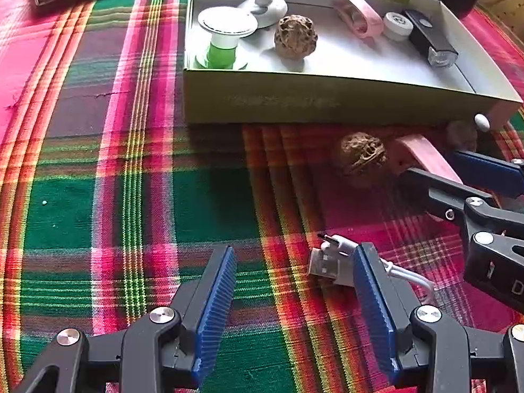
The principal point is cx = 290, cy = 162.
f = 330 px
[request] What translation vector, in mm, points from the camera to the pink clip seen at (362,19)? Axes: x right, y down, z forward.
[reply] [57, -122, 245]
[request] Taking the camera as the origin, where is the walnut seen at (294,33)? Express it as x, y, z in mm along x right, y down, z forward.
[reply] [1, -85, 195]
